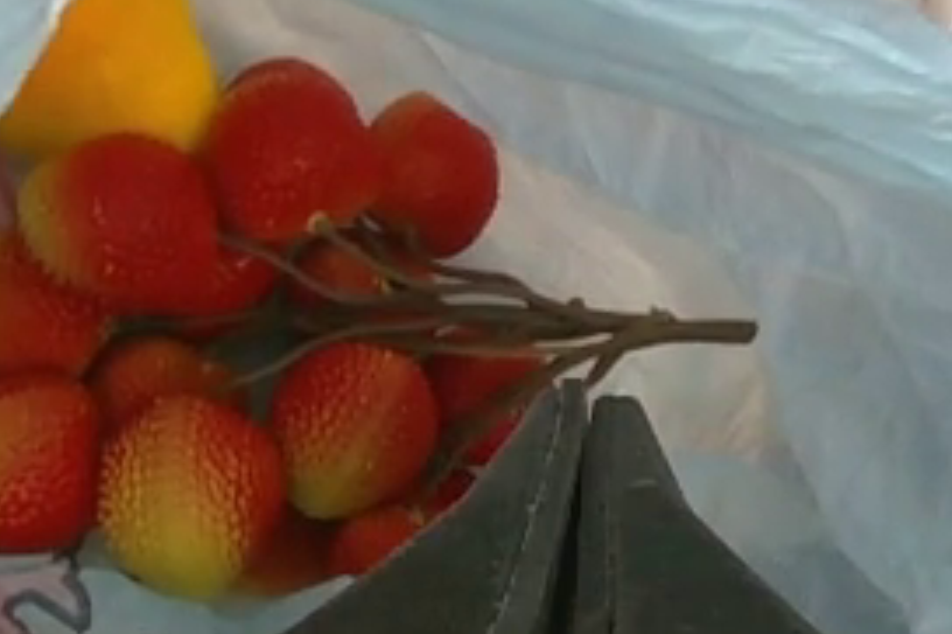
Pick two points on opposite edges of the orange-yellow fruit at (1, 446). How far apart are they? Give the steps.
Real span: about 3.3 cm
Opposite edges: (1, 383), (1, 551)
Span in pixels = 551 - 383 = 168 px
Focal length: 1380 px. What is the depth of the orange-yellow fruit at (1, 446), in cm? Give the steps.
Distance from the camera = focal length * real span / span in pixels = 1380 * 3.3 / 168 = 27.1 cm
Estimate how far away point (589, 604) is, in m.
0.089
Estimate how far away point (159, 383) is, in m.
0.286
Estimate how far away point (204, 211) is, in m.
0.287
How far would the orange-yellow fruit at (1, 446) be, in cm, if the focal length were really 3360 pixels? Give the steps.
Distance from the camera = focal length * real span / span in pixels = 3360 * 3.3 / 168 = 66.0 cm
